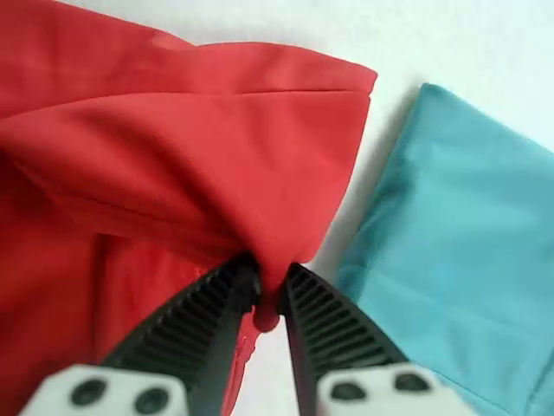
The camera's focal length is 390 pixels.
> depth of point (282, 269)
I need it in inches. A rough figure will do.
Its depth is about 5 inches.
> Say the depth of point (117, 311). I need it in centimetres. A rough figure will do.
About 16 centimetres.
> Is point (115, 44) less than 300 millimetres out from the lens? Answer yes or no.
yes
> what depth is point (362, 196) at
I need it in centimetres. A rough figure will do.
Roughly 21 centimetres from the viewpoint.
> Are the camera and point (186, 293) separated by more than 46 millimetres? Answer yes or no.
yes
